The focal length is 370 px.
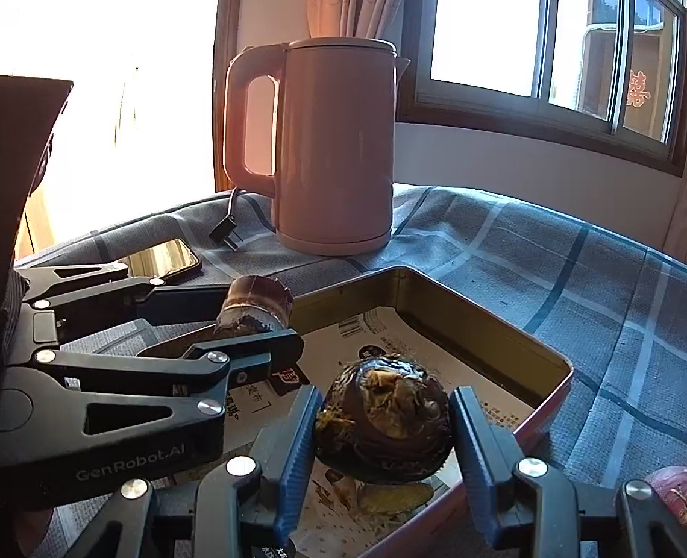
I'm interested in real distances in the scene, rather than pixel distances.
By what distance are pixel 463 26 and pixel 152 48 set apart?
1030 mm

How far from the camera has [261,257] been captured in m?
0.381

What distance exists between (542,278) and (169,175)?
1.109m

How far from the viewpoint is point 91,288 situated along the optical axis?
0.138 m

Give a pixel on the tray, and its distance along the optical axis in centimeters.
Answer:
(476, 321), 22.6 centimeters

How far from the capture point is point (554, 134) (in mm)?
1195

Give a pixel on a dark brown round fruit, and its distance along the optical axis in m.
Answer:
(385, 426), 0.096 m

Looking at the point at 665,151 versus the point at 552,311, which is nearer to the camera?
the point at 552,311

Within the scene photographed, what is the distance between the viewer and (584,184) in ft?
4.389

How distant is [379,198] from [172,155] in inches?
36.12

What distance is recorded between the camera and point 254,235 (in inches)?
17.16

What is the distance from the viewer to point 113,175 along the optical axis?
1114mm

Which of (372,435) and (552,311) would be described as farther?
(552,311)

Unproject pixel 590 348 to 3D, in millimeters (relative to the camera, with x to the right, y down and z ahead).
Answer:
(201, 56, 251)

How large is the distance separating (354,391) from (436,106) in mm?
1169

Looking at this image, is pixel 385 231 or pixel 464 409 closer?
pixel 464 409

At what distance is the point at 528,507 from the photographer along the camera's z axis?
5.9cm

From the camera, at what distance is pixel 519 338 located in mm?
199

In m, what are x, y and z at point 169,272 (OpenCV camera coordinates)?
(-0.173, -0.009, 0.337)
